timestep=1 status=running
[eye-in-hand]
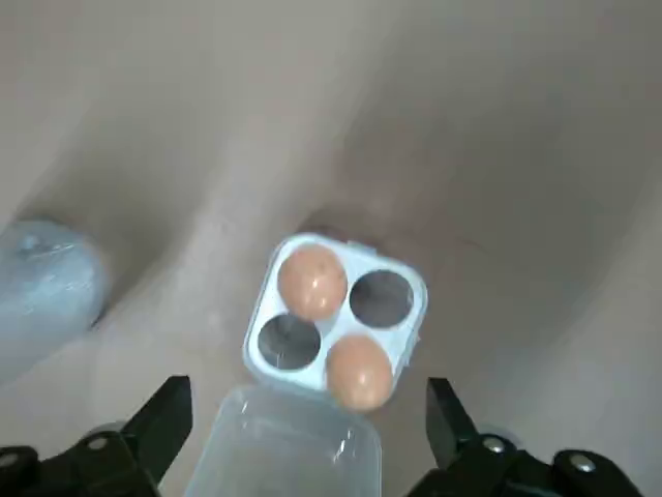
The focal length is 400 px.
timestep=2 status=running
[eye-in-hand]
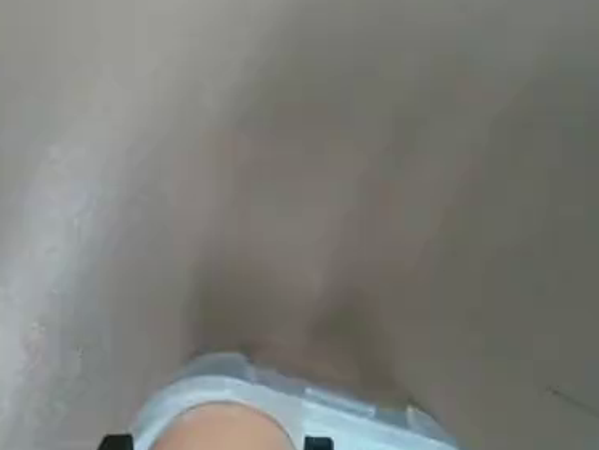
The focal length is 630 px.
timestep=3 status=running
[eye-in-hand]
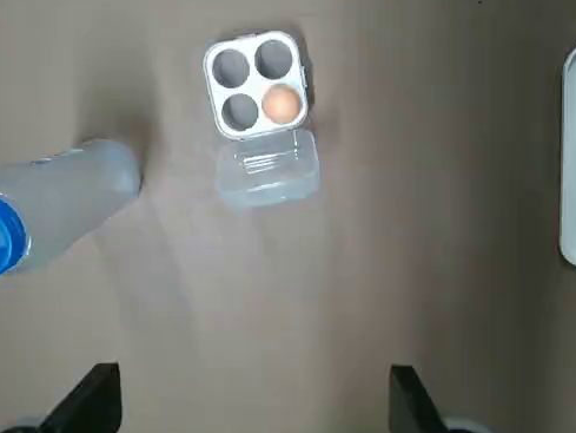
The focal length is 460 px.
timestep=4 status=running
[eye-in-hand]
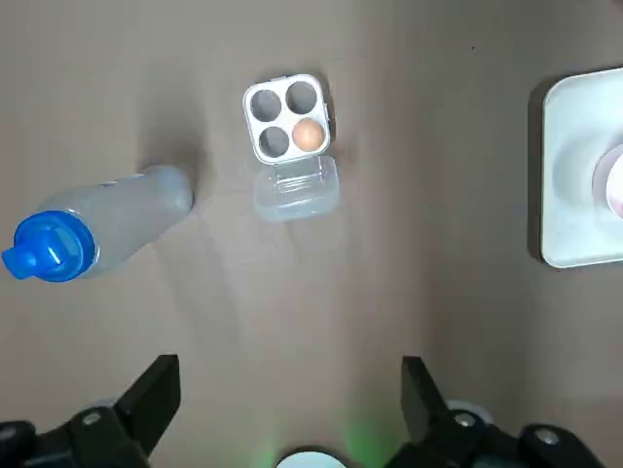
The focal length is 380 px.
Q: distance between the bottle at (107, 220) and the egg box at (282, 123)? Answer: ~248 mm
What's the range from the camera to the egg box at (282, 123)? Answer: ~495 mm
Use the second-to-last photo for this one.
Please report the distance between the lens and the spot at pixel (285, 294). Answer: ~593 mm
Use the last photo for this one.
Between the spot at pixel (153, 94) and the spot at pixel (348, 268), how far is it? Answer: ~372 mm
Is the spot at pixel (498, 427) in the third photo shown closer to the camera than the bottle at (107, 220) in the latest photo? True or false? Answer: false
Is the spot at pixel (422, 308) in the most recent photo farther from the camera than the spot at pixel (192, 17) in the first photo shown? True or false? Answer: true
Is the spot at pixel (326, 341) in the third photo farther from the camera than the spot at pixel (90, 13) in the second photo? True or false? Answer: true
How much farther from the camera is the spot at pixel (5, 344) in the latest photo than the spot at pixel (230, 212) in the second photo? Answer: 449 mm
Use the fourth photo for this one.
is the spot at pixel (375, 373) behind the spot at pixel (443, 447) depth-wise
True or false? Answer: true
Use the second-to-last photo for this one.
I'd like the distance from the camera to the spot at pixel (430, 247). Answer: ~572 mm
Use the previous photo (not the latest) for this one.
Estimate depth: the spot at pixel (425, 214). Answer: ~561 mm
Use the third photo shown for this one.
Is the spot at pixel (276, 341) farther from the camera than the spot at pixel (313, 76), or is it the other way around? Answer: the spot at pixel (276, 341)
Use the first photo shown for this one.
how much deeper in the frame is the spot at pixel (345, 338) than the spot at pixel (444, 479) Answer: ~177 mm
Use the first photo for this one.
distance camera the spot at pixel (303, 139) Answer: ~268 mm
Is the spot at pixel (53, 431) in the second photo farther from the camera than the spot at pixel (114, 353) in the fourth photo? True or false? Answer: false
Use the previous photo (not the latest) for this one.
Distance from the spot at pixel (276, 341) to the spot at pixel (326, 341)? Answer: ~68 mm
